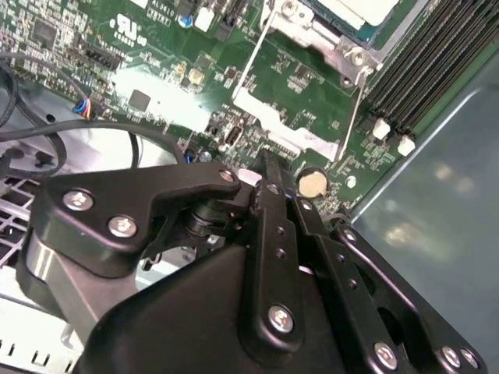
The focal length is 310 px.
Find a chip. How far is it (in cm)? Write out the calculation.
Position in the image: (139, 100)
Edges: (131, 96), (148, 104)
Apparent span = sqrt((148 - 131)^2 + (104 - 96)^2) = 19 px
Real span: about 1.1 cm
Depth = focal length * real span / apparent span = 310 * 1.1 / 19 = 17.9 cm
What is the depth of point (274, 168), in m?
0.148
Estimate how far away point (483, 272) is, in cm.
13.0
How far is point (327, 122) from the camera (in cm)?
19.6
